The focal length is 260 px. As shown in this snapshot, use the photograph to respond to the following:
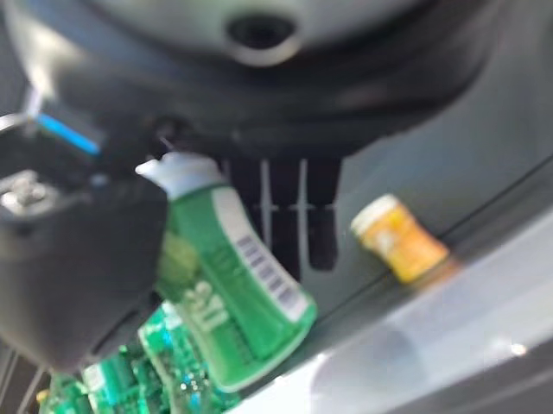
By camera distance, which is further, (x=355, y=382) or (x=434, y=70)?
(x=355, y=382)

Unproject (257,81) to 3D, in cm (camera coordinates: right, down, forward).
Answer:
(-0.4, -2.9, 5.6)

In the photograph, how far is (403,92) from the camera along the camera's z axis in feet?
0.22

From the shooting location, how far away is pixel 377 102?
6.5cm

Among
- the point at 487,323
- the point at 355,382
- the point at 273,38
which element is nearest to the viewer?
the point at 273,38

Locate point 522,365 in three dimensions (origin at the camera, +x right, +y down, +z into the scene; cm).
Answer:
(6.7, 4.0, 6.9)

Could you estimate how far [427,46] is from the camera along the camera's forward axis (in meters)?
0.07

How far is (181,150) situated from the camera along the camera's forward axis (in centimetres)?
6.8

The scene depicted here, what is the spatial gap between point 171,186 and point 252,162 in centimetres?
3.4

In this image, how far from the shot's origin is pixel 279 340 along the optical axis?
0.07m

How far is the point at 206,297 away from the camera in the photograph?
69mm

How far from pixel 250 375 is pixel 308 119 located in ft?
0.23

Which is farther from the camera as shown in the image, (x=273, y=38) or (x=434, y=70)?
(x=434, y=70)

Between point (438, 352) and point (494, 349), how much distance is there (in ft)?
0.05

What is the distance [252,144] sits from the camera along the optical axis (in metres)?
0.07

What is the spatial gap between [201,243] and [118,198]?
0.074 feet

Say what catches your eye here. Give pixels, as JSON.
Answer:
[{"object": "green bottle", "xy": [229, 285]}]

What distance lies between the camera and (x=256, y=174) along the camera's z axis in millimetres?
98
